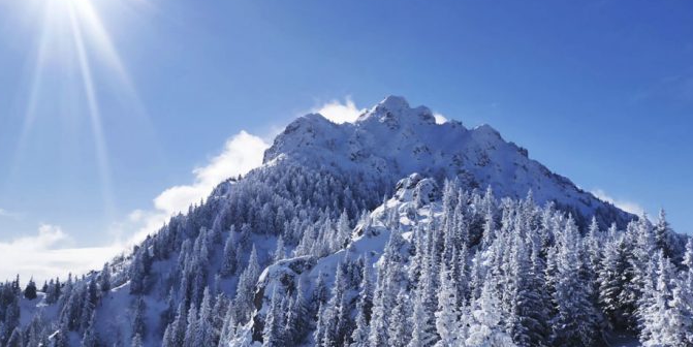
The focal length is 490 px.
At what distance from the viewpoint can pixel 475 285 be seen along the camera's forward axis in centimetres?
6925

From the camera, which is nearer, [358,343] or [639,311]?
[639,311]

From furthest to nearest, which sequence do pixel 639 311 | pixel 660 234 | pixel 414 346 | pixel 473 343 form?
pixel 660 234 → pixel 639 311 → pixel 414 346 → pixel 473 343

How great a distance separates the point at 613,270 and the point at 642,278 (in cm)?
570

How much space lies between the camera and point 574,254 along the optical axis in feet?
209

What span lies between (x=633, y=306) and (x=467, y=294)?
78.4ft

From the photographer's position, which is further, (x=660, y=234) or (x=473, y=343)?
(x=660, y=234)

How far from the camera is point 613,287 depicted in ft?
210

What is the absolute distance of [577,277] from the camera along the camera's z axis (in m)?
58.7

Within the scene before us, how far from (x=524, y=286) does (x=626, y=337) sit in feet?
66.5

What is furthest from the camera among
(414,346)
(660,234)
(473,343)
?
(660,234)

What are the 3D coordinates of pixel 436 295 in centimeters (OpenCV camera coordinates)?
(1207, 1629, 6507)

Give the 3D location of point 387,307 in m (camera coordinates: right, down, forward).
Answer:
(5.99, 19.03, 69.50)

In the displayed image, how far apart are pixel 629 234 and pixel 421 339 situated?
4354 cm

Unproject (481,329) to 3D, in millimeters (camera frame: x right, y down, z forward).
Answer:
(8576, 9860, 30807)

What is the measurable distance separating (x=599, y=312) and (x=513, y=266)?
1563 cm

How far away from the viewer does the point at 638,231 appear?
67.0 meters

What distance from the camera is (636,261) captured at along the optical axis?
202ft

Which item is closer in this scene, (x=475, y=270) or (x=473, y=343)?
(x=473, y=343)

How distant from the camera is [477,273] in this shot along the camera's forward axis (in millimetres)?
72023

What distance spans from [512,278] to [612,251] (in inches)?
758

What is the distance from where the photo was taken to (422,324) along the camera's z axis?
140ft

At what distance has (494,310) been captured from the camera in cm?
3098
